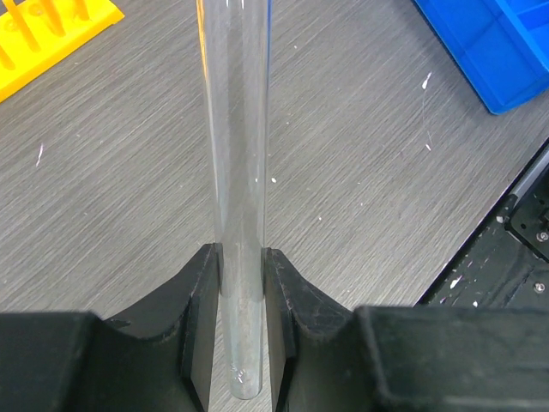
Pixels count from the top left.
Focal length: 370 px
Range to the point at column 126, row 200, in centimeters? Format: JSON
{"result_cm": 36.0}
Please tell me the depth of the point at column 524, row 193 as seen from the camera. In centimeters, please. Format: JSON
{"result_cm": 44.2}
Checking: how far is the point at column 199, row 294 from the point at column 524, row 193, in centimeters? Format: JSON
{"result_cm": 46.6}
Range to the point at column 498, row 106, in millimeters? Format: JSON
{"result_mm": 453}
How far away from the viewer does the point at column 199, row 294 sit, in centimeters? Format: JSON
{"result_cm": 9.0}
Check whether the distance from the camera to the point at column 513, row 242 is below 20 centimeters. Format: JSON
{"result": false}
